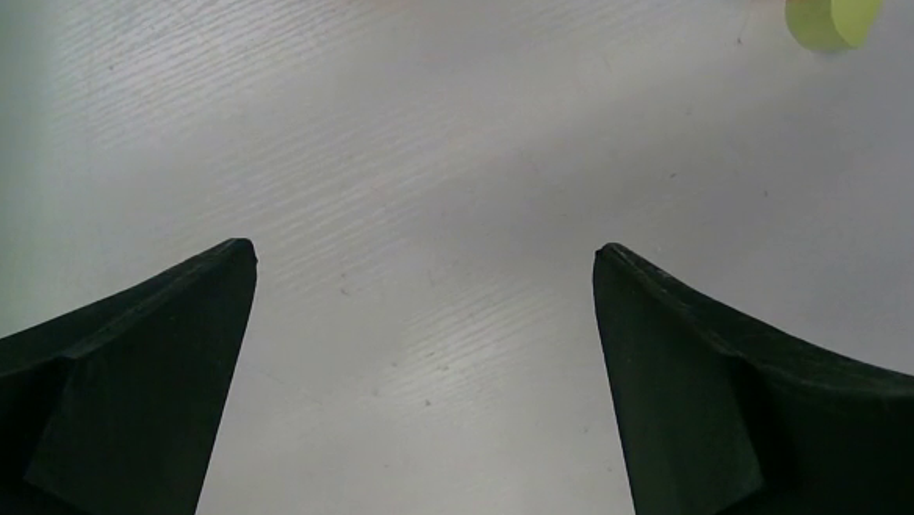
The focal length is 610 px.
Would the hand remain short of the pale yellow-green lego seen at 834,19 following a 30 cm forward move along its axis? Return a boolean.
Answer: false
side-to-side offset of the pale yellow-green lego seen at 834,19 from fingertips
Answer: 152 mm to the right.
